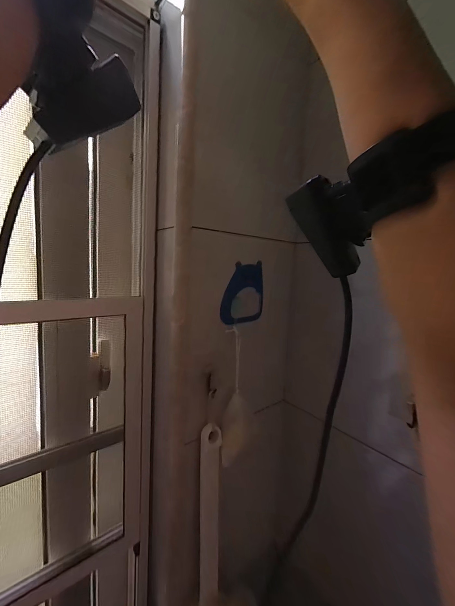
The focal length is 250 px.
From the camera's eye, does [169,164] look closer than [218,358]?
Yes

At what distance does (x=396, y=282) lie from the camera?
0.231m

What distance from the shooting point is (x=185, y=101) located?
0.981ft

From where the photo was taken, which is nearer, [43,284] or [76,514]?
[43,284]

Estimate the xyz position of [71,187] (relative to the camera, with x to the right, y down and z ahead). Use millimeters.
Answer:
(-204, -151, 319)

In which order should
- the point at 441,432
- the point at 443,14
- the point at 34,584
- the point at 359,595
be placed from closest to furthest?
the point at 441,432 → the point at 443,14 → the point at 34,584 → the point at 359,595

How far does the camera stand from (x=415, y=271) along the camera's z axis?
0.198m

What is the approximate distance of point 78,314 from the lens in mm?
355

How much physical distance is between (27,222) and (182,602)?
1.890 feet

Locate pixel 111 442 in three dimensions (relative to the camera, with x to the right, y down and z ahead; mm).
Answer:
(-175, 207, 387)

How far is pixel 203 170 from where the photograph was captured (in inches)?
12.45

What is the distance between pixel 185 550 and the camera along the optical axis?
39.1 centimetres

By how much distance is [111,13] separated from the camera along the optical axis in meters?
0.319

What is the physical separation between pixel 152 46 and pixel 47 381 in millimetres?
474

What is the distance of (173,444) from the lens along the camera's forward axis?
371 millimetres

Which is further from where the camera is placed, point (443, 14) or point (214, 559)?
point (214, 559)

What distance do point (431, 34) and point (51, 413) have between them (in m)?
0.695

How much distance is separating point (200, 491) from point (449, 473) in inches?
13.99

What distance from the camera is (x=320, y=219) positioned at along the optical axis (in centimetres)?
17.9

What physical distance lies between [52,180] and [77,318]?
18.1cm

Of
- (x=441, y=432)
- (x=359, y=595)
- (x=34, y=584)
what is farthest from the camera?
(x=359, y=595)

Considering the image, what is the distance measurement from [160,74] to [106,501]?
0.693 metres

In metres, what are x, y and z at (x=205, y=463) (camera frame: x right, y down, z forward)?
(-0.034, 0.234, 0.385)
